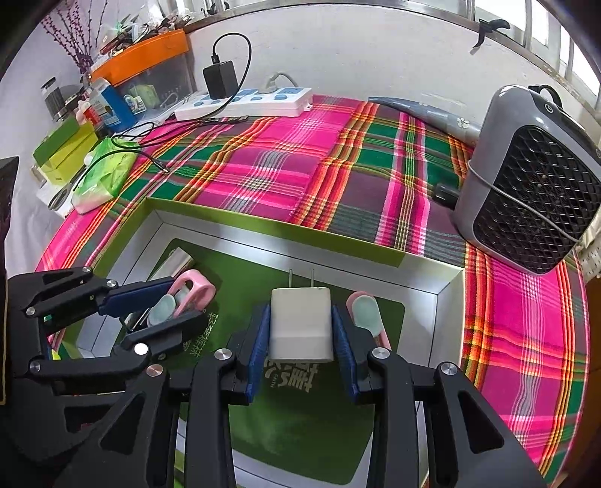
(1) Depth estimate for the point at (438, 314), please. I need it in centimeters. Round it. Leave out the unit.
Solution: 12
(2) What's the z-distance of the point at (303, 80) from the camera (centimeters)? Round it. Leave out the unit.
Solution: 42
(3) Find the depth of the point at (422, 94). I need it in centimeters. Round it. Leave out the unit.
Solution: 35
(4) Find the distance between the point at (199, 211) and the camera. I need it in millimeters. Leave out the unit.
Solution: 151
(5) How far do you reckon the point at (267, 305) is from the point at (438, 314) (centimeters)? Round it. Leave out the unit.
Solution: 10
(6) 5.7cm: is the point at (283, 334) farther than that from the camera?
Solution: yes
